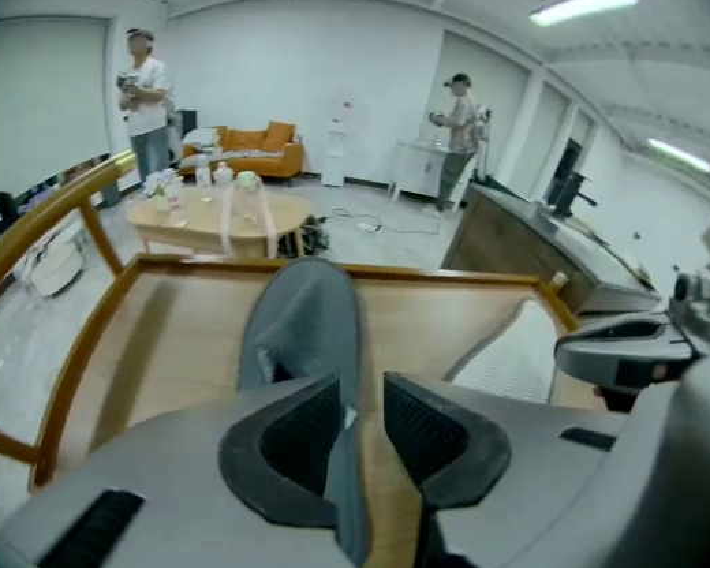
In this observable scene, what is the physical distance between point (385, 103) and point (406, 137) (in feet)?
1.77

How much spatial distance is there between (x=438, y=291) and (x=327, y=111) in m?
3.07

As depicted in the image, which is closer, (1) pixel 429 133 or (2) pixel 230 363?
(2) pixel 230 363

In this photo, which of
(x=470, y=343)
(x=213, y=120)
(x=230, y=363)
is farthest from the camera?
(x=213, y=120)

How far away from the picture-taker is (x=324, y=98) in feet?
6.96

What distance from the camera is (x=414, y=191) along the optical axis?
2560 millimetres

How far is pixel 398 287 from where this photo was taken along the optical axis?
253 mm

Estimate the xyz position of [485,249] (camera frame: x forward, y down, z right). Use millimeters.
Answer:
(508, -94, 360)

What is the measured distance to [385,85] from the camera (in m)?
1.99

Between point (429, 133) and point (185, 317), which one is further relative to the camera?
point (429, 133)

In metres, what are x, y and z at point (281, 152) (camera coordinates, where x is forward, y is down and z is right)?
(2.288, -1.682, -0.944)

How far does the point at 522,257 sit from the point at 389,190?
2.83 m

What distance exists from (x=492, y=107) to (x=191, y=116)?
14.574ft

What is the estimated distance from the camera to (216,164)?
2.13 meters

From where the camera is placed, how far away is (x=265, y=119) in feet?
7.45

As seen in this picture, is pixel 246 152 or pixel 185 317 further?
pixel 246 152

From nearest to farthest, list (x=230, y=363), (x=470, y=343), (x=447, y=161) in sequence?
(x=230, y=363) → (x=470, y=343) → (x=447, y=161)

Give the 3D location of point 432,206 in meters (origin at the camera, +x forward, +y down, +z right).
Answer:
(2.516, -1.015, 1.016)

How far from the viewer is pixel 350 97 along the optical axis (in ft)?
6.51

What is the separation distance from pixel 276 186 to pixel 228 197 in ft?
6.63

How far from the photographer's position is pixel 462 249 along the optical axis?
0.62m

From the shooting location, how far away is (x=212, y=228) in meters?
0.69

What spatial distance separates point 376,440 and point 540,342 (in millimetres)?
218
